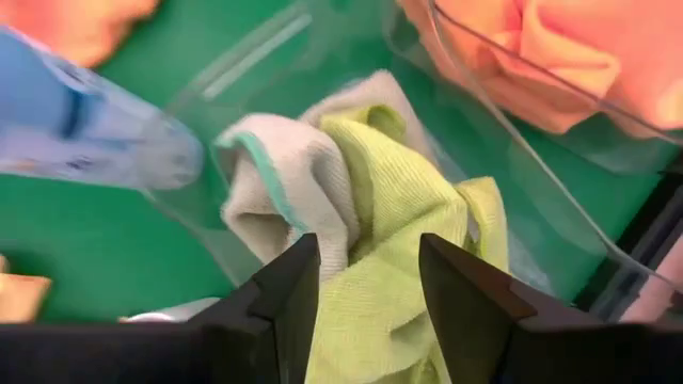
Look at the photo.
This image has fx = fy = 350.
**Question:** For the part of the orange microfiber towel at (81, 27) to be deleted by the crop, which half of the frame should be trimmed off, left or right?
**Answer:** left

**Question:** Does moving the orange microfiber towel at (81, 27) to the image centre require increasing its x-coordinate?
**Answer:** yes

